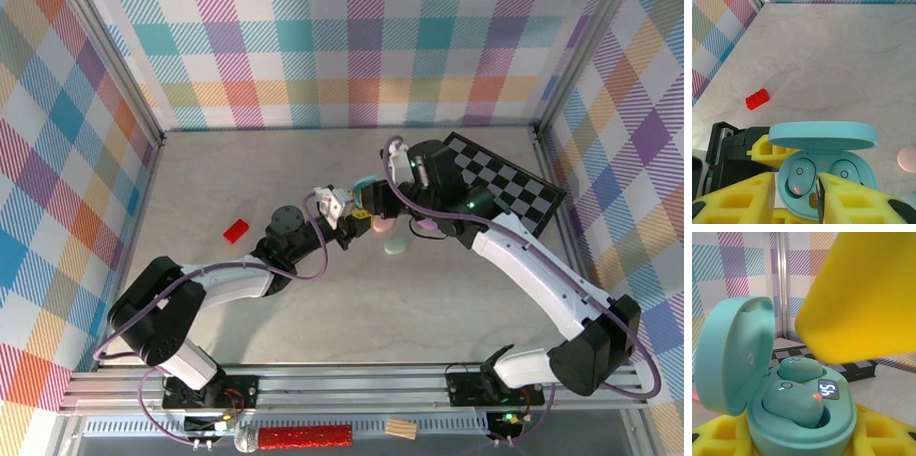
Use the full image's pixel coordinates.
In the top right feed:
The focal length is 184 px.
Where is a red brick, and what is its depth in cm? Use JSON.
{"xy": [758, 99], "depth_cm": 49.2}
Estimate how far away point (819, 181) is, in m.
0.08
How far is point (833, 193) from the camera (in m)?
0.07
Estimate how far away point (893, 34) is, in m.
0.42
